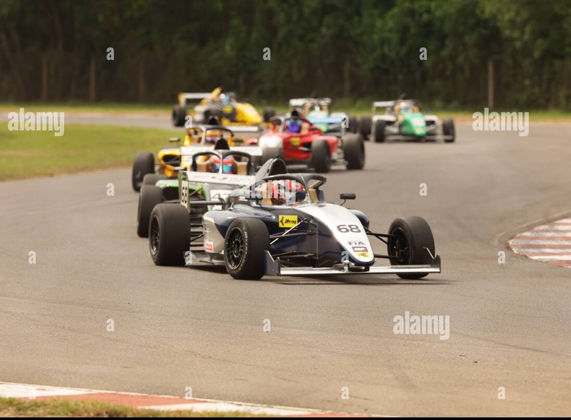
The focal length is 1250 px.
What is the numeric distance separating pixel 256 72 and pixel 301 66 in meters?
3.45

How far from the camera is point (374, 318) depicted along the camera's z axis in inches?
441

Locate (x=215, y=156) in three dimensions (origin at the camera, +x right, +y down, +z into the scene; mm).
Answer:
(-1126, -866, 20192)

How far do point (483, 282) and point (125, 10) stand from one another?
59.5 metres

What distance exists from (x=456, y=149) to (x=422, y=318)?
2181 centimetres

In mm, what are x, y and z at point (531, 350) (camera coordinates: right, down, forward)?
(1922, 1095, 9814)

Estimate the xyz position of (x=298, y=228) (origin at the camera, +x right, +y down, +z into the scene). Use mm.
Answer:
(143, 207, 13792)

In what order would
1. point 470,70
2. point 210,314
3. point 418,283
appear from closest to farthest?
point 210,314, point 418,283, point 470,70

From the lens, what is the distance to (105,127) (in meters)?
42.2

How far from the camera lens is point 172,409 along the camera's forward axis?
7573 millimetres

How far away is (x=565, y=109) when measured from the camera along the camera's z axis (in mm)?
49176

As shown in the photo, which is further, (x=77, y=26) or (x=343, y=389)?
(x=77, y=26)

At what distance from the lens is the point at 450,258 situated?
15732 millimetres

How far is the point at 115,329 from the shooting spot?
34.5 feet

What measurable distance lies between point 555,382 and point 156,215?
724 centimetres

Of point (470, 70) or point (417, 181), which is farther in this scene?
point (470, 70)

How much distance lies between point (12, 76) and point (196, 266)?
5565 centimetres

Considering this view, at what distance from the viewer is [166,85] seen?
212 ft

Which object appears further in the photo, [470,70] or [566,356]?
[470,70]

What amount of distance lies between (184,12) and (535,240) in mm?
51163

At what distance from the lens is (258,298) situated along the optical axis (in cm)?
1227

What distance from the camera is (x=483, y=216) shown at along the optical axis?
2019cm
